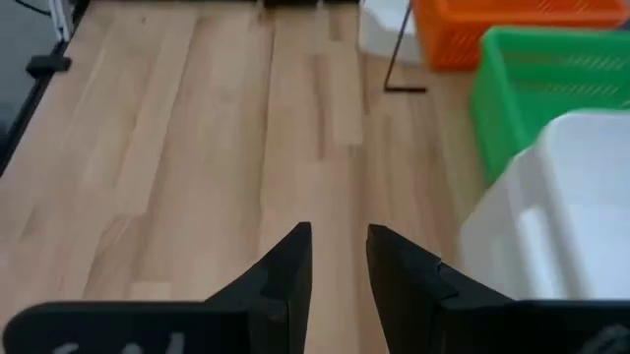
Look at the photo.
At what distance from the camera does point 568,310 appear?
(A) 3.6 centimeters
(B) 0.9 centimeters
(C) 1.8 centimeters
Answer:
(A) 3.6 centimeters
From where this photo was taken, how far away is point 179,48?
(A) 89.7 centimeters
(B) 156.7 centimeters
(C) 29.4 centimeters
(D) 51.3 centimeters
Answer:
(D) 51.3 centimeters
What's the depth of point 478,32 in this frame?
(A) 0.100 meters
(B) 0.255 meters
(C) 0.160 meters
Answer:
(B) 0.255 meters
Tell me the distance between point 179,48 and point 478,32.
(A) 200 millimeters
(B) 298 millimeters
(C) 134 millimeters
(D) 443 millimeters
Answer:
(D) 443 millimeters
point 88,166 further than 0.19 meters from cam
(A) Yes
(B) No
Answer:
(A) Yes
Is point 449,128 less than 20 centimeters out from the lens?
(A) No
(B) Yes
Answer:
(A) No
